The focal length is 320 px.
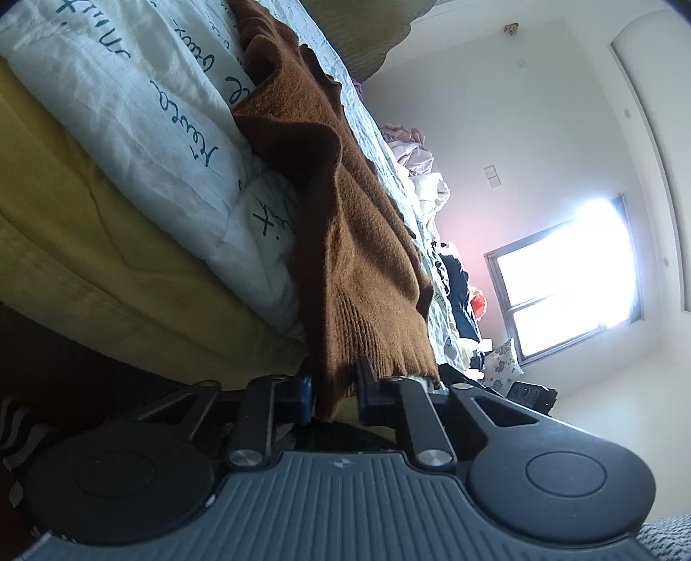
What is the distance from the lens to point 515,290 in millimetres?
2480

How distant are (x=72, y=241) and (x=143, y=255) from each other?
0.084 ft

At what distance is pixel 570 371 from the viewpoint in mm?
2467

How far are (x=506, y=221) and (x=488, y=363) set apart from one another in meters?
1.19

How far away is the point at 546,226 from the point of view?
223.6cm

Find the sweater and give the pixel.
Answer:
(346, 242)

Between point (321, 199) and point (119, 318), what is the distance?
10.3 centimetres

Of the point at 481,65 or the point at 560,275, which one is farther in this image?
the point at 560,275

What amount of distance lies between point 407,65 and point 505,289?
6.756 ft

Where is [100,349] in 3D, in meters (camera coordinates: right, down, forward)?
(-0.090, 0.023, 0.095)

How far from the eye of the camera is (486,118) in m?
2.13

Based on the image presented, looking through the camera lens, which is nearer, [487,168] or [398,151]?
[398,151]

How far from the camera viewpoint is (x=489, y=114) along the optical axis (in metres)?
2.11

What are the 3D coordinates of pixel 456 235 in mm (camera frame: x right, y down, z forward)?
(933, -429, 2465)

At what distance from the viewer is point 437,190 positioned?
4.240 feet

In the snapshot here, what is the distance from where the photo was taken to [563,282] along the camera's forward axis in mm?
2333

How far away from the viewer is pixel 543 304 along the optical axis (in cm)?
243.6

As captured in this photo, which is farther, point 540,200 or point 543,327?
point 543,327
